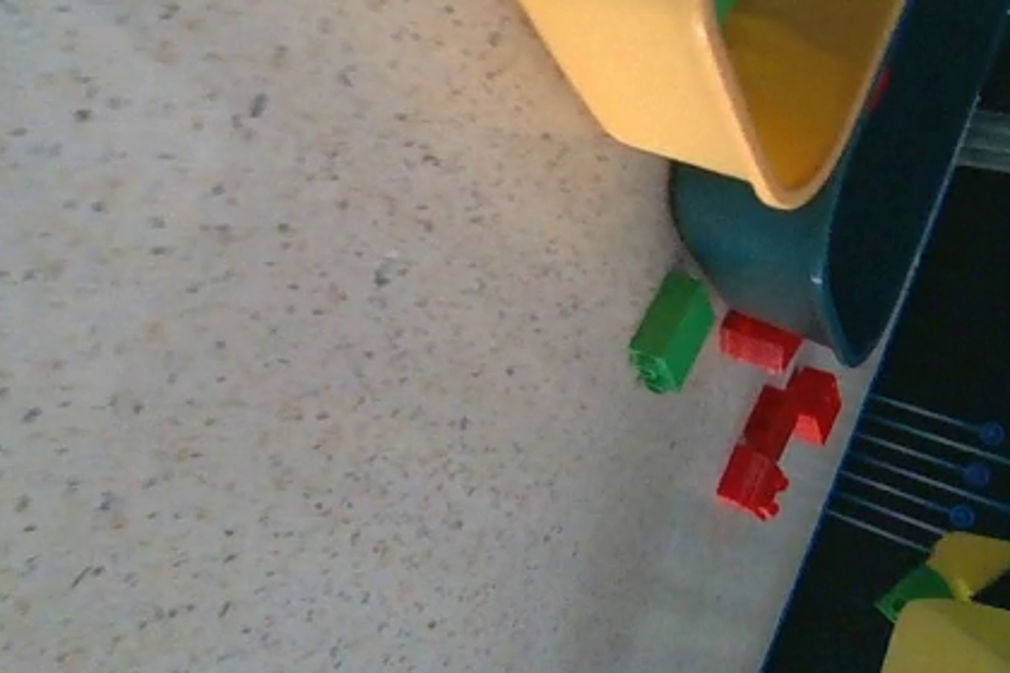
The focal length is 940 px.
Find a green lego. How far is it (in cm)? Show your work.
Position in the image: (674, 330)
Opposite edges: (647, 382), (698, 281)
Apparent size = √((698 − 647)² + (382 − 281)²) = 113 px
Physical size ≈ 4.6 cm
Distance from the camera = focal length × physical size / apparent size = 940 × 4.6 / 113 = 38.3 cm
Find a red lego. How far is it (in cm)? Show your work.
Position in the image: (811, 390)
Opposite edges: (814, 368), (814, 443)
Apparent size = 443 − 368 = 75 px
Physical size ≈ 4.7 cm
Distance from the camera = focal length × physical size / apparent size = 940 × 4.7 / 75 = 58.9 cm
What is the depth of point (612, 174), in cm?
32.9
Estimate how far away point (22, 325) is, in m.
0.17
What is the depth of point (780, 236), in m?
0.33
